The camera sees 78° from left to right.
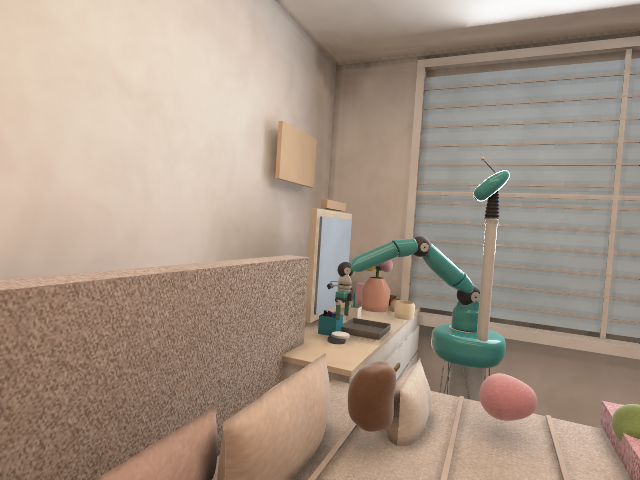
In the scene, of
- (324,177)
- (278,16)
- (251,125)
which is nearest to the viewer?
(251,125)

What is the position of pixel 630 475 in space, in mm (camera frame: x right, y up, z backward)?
(815, -618, -1041)

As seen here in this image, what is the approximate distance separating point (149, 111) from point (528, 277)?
2.508 m

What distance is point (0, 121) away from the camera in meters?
1.148

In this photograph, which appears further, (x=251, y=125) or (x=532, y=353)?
(x=532, y=353)

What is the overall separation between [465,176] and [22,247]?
2612 millimetres

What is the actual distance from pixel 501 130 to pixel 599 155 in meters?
0.613

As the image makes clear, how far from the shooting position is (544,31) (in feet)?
8.446

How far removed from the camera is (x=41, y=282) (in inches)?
31.07

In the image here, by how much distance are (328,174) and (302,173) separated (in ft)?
2.272

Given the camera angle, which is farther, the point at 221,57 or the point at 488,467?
the point at 221,57

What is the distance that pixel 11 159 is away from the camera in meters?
1.181

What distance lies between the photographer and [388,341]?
6.934ft

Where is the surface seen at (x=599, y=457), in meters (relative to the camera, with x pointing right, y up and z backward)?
(0.798, -0.621, -1.132)

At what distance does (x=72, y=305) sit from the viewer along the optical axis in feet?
2.673

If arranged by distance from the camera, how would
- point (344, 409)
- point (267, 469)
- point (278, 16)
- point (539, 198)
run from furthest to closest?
1. point (539, 198)
2. point (278, 16)
3. point (344, 409)
4. point (267, 469)

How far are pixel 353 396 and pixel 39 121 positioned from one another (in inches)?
49.84

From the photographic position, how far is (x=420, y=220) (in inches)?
117.76

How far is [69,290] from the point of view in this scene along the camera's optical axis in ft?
2.647

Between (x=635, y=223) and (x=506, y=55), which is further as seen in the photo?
(x=506, y=55)

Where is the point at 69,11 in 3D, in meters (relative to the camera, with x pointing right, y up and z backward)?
(-0.823, 0.751, -1.304)

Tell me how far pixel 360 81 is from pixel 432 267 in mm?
1923

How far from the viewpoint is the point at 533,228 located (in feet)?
8.840
